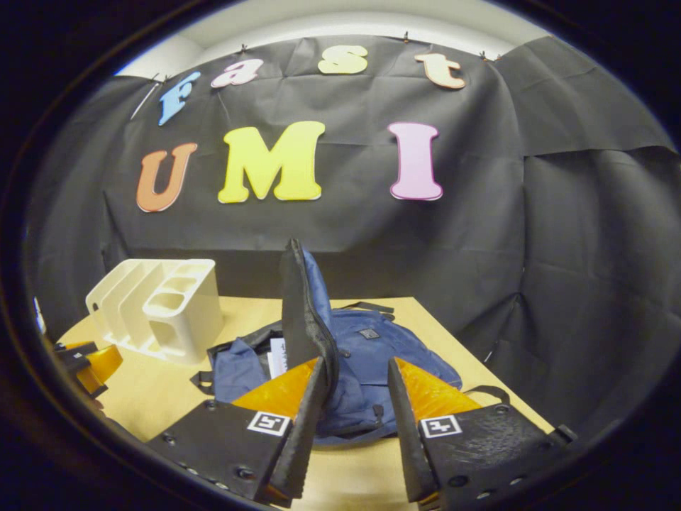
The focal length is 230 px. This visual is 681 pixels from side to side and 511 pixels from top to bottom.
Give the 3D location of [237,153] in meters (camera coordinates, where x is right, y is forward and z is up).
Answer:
(-0.356, 0.674, 0.403)

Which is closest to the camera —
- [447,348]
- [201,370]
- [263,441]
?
[263,441]

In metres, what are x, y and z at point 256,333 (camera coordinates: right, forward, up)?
(-0.180, 0.442, -0.181)

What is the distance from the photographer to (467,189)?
0.651m

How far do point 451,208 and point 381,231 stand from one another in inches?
9.67

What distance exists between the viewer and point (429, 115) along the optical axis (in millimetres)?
616

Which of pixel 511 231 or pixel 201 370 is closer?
pixel 201 370

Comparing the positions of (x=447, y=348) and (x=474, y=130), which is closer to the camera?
(x=447, y=348)

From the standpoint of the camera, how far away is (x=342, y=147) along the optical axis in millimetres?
664

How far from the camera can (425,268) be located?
0.732 metres

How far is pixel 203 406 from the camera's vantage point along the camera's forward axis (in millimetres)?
61

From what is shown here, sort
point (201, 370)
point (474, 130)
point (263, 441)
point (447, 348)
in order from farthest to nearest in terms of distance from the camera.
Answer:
1. point (474, 130)
2. point (447, 348)
3. point (201, 370)
4. point (263, 441)

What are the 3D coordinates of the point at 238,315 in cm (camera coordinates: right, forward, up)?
(-29.9, 61.1, -18.9)

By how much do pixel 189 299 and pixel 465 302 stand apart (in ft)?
2.699

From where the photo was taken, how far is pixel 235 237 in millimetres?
704

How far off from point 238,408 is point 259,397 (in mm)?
18

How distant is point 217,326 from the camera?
492mm

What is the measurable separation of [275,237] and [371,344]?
20.19 inches

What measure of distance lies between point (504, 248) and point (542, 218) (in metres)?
0.189

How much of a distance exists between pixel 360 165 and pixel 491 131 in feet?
1.656

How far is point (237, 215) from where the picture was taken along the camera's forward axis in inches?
27.53

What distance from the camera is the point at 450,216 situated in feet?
2.223

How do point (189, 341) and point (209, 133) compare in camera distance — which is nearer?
point (189, 341)
